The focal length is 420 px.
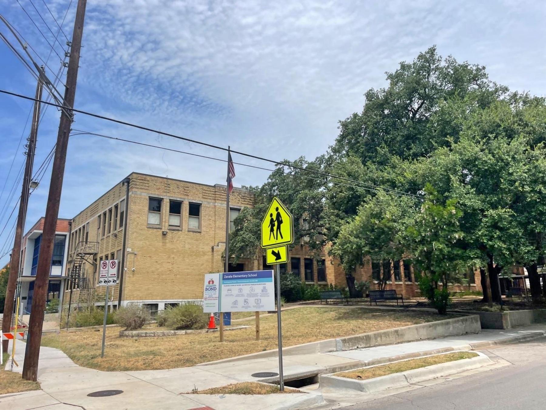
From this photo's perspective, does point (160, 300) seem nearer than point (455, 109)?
No

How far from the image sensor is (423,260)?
16156 mm

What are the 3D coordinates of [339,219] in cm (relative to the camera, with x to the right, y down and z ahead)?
(399, 84, 2500)

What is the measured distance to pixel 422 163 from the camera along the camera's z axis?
19531mm

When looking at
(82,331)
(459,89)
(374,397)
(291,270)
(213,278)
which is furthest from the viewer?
(291,270)

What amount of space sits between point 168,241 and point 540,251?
2077 cm

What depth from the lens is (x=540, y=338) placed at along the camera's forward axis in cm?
1544

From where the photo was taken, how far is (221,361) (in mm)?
10703

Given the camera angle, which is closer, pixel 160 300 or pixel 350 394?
pixel 350 394

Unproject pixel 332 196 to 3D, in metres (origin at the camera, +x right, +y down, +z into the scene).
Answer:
(3.73, -0.50, 26.11)

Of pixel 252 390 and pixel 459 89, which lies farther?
pixel 459 89

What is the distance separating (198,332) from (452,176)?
11.8 metres

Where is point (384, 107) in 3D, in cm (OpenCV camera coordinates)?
(701, -613, 2647)

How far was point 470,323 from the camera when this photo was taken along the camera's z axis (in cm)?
1598

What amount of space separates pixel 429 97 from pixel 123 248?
21089 mm

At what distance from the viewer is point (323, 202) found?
28.0 m

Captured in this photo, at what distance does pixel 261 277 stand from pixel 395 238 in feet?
21.4

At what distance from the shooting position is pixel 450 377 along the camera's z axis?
9.01m

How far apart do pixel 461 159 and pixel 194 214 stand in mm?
18303

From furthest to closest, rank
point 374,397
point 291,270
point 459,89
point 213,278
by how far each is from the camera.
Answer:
1. point 291,270
2. point 459,89
3. point 213,278
4. point 374,397

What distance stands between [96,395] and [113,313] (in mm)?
14523

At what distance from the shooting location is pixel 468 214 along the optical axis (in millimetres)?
16344

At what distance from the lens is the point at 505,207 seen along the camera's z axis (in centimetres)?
1573
